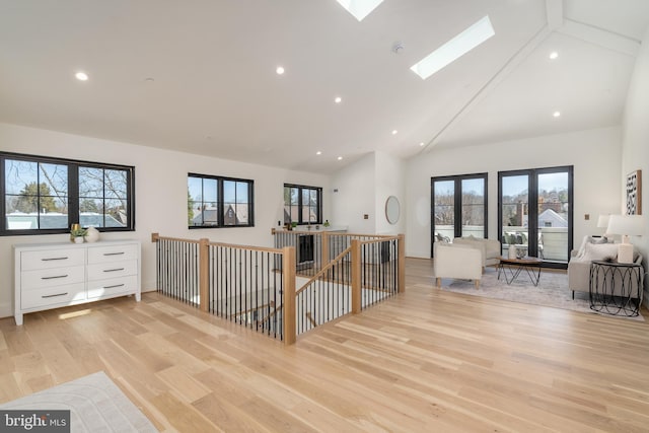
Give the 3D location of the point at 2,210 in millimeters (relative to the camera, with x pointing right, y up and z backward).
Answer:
(-4187, 79, -3928)

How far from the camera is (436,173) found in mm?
8922

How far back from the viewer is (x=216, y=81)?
3865 millimetres

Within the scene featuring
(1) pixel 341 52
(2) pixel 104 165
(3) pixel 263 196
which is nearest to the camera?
(1) pixel 341 52

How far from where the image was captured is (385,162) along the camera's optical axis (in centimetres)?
819

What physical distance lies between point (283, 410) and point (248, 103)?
13.0 ft

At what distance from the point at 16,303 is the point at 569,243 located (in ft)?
32.8

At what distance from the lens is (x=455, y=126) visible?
7336 millimetres

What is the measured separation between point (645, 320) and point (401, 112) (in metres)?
4.66

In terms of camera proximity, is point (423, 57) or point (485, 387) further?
point (423, 57)

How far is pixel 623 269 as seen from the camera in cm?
413

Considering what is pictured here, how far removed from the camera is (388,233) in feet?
27.1

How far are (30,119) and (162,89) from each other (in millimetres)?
1807

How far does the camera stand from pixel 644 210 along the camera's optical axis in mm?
4363

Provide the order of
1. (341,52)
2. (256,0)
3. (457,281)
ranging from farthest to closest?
1. (457,281)
2. (341,52)
3. (256,0)

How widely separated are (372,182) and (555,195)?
4352mm

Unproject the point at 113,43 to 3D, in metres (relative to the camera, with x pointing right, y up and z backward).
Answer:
(-2.08, 1.71, -2.97)

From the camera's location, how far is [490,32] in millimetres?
4223

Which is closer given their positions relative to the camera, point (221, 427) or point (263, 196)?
point (221, 427)

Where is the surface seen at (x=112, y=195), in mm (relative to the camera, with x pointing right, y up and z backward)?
(-3456, 346, -4914)

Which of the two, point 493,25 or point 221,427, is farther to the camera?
point 493,25

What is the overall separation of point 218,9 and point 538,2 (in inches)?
153

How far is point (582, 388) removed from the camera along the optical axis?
7.44 feet
